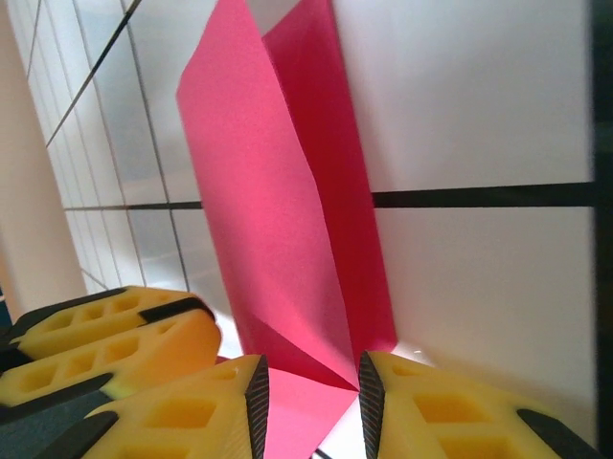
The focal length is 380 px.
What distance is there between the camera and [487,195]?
0.239 feet

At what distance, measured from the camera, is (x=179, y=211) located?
0.667 ft

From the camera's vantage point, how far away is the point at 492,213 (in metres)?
0.073

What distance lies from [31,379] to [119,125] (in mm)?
187

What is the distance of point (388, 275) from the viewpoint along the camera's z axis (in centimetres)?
9.8

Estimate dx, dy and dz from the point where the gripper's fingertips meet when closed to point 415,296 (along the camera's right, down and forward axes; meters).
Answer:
(0.025, -0.019, 0.000)

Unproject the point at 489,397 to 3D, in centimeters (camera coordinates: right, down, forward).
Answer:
(3.3, 2.9, 6.7)

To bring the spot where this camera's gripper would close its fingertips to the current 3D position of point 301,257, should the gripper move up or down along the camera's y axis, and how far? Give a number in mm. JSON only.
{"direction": "up", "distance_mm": 28}

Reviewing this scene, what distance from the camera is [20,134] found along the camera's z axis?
0.599 m

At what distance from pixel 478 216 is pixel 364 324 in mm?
40

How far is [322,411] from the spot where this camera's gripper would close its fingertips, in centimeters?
3.8

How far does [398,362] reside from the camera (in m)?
0.082

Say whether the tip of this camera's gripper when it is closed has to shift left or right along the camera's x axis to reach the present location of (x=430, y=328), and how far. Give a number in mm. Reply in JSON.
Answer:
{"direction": "right", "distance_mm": 28}

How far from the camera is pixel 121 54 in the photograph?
0.214 m

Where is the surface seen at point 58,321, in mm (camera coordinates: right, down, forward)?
(-93, 33, 141)

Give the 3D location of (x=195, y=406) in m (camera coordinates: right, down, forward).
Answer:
(-0.021, 0.033, 0.071)

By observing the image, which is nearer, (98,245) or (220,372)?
(220,372)

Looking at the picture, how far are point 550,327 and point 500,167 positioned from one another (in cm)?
3.1

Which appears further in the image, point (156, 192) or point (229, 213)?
point (156, 192)

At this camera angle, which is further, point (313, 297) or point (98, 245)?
point (98, 245)

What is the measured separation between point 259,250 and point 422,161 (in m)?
0.060

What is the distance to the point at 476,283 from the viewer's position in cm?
7.9

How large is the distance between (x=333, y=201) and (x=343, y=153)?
0.012 meters

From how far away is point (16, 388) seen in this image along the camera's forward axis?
10.8cm

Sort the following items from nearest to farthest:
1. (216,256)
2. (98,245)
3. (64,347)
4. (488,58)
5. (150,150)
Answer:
(488,58) → (64,347) → (216,256) → (150,150) → (98,245)

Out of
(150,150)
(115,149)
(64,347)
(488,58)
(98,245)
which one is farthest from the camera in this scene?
(98,245)

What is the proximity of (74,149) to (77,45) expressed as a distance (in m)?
0.151
